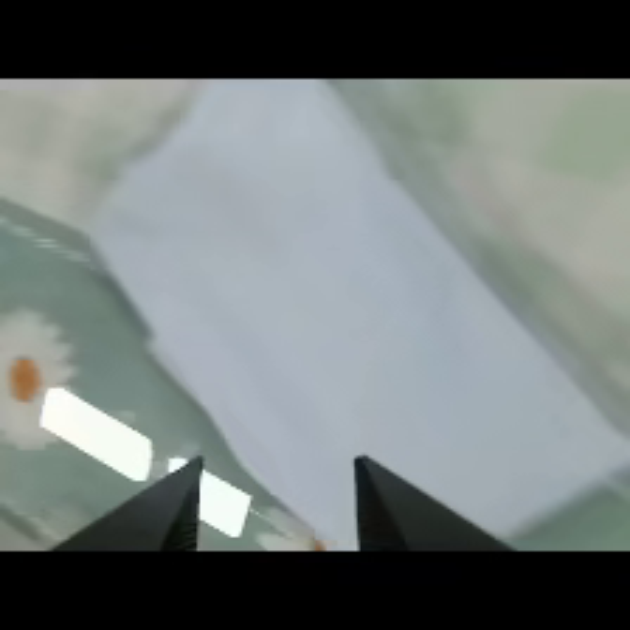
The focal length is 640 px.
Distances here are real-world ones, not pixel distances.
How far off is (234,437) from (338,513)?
89 mm

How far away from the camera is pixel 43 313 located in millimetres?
543

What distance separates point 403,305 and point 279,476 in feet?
0.484

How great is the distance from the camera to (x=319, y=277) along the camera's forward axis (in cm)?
38.3

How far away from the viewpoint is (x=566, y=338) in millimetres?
312

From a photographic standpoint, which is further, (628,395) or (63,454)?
(63,454)

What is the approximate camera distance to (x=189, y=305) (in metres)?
0.446

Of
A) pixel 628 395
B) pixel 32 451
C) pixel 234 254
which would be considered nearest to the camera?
pixel 628 395

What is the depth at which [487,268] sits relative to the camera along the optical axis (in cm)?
32.8

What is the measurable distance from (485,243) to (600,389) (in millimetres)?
90

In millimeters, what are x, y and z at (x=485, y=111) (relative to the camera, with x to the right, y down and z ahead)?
(103, -116, 314)

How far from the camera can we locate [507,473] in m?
0.341

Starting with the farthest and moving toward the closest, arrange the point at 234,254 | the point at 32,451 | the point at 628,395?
the point at 32,451 → the point at 234,254 → the point at 628,395

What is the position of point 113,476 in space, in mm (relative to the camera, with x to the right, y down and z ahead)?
(-131, 104, 528)

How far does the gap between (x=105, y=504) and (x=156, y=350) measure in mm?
157

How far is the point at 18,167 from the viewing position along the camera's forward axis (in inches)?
21.12

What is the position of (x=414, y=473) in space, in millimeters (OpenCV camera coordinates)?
(82, 72, 372)

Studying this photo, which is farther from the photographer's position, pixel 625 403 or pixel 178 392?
pixel 178 392

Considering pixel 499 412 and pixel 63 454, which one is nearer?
pixel 499 412

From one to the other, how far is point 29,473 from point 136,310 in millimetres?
218

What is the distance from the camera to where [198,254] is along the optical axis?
1.421 feet

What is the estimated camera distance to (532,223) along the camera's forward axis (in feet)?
1.020

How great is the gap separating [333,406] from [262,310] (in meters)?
0.076
